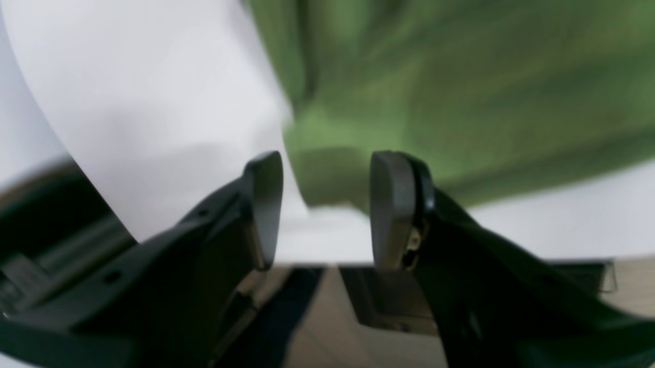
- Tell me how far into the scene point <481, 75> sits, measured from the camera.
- Point <481, 75> sits about 11.7 cm away.
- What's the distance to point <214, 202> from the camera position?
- That's 8.5 cm.
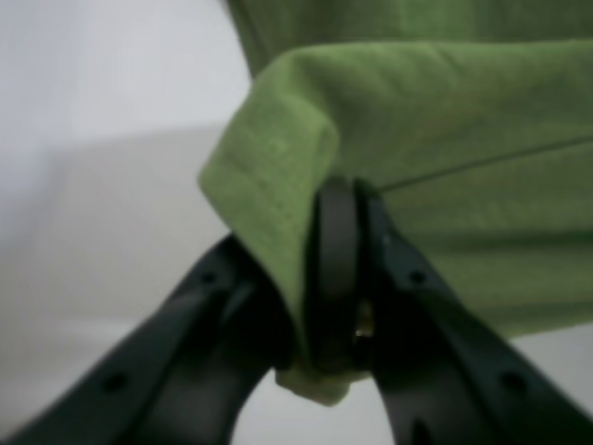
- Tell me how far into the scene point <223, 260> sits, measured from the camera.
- Point <223, 260> sits about 9.4 cm away.
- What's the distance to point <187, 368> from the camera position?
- That's 6.9 cm.
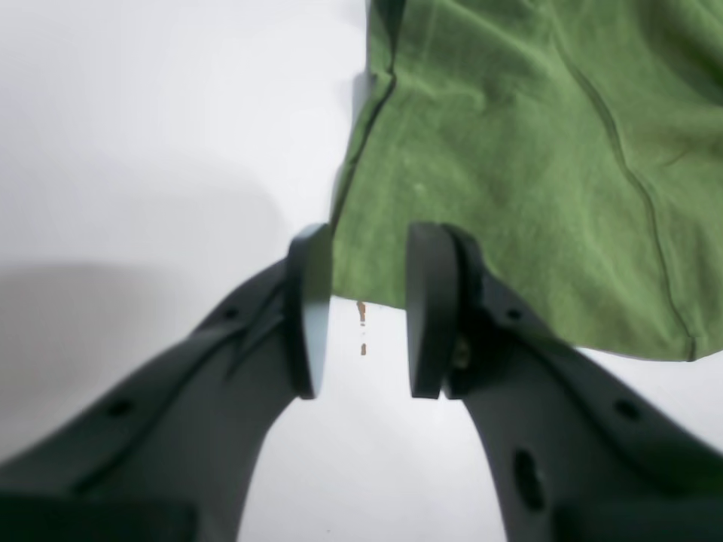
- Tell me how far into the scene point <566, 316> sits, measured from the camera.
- Point <566, 316> sits about 19.2 cm away.
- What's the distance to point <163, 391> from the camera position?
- That's 6.3 cm.
